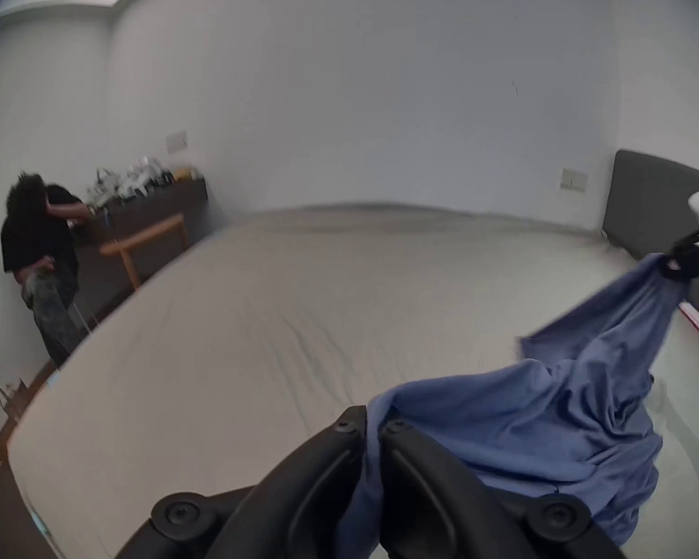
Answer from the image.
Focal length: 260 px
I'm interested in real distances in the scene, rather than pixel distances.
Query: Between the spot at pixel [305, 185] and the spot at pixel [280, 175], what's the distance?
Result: Just about 14.0 centimeters.
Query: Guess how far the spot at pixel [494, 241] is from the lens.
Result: Roughly 85.7 centimeters.
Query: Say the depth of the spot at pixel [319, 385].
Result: Estimated at 37.7 centimeters.
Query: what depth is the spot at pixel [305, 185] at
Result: 122.0 centimeters or so.
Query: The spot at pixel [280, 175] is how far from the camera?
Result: Its depth is about 121.1 centimeters.
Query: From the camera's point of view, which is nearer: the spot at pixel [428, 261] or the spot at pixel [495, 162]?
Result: The spot at pixel [428, 261] is nearer the lens.
